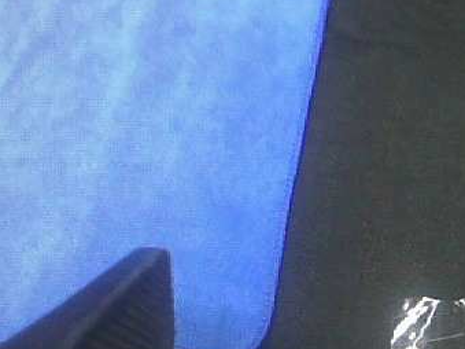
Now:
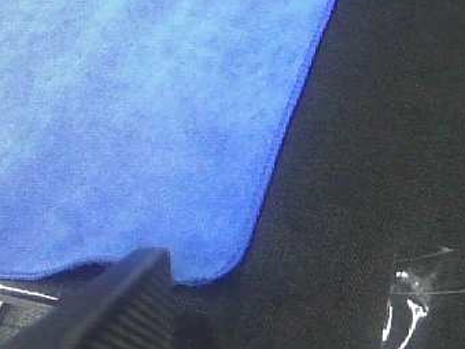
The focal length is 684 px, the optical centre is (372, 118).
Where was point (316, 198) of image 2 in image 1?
[322, 262]
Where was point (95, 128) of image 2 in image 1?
[127, 212]
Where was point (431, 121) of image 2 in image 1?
[414, 177]
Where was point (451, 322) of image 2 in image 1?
out of view
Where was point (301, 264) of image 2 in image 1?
[317, 324]
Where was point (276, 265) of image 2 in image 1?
[297, 327]
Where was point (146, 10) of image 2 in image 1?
[148, 84]
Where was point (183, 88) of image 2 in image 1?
[195, 165]
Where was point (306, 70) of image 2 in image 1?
[300, 135]
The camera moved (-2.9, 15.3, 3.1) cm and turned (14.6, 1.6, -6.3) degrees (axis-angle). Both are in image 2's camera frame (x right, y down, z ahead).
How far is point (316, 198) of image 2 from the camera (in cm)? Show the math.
Same point in image 1: (322, 262)
Lens distortion: small
Corrected for the turn = (322, 262) rotated by (-14.6, -1.6, 6.3) degrees = (270, 451)
Disparity in y = 451 - 198 = 253 px
Pixels from centre = 451 - 118 = 333 px
Depth = (focal length * move down - pixels from centre * move ahead) / disparity = (684 * 15.3 - 333 * 3.1) / 253 = (10465.2 - 1032.3) / 253 = 9432.9 / 253 = 37.3 cm
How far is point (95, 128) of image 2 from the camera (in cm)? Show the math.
Same point in image 1: (127, 212)
Lens distortion: small
Corrected for the turn = (127, 212) rotated by (-14.6, -1.6, 6.3) degrees = (68, 370)
Disparity in y = 370 - 128 = 242 px
Pixels from centre = 370 - 118 = 252 px
Depth = (focal length * move down - pixels from centre * move ahead) / disparity = (684 * 15.3 - 252 * 3.1) / 242 = (10465.2 - 781.2) / 242 = 9684 / 242 = 40.0 cm
